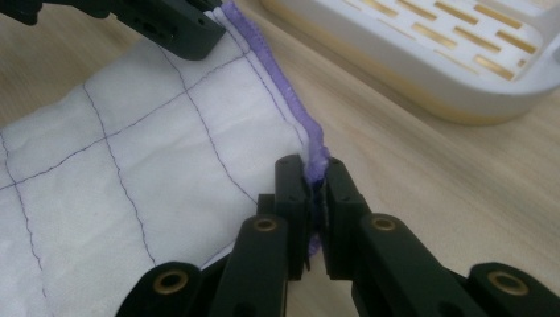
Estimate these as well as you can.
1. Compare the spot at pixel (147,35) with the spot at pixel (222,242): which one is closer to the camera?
spot at pixel (222,242)
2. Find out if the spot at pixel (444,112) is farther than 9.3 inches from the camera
no
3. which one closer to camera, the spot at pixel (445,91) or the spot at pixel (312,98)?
spot at pixel (445,91)
